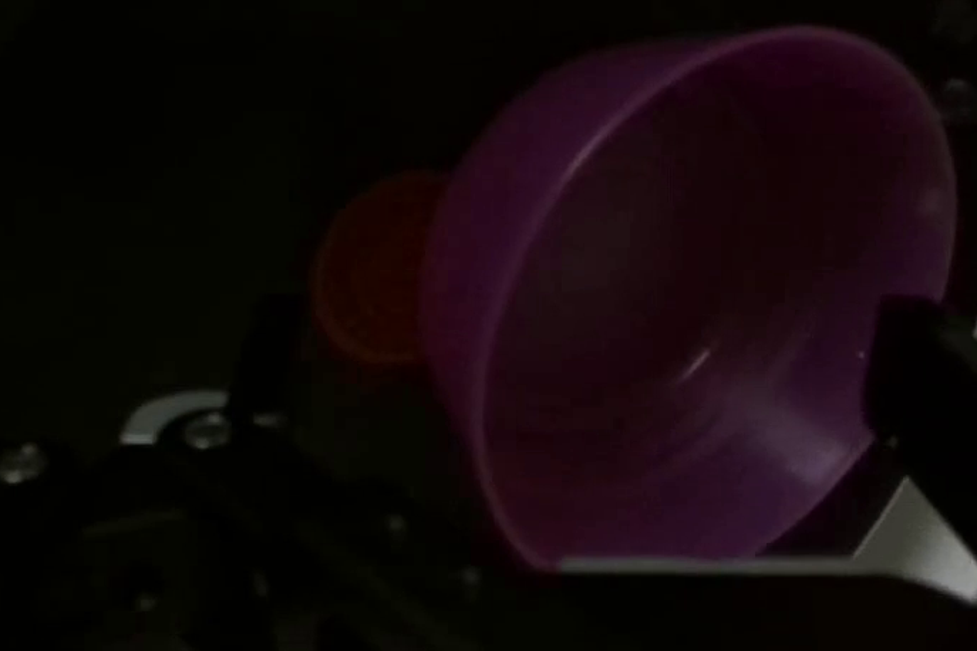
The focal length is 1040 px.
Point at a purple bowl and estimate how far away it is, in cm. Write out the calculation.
Pixel: (698, 201)
Edges: (421, 312), (942, 281)
Size in pixels = sqrt((942 - 421)**2 + (312 - 281)**2) = 522 px
Physical size ~ 11.3 cm
Depth = focal length * physical size / size in pixels = 1040 * 11.3 / 522 = 22.5 cm
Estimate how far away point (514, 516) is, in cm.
21.4
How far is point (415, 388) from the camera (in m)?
0.25
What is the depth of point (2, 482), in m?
0.10
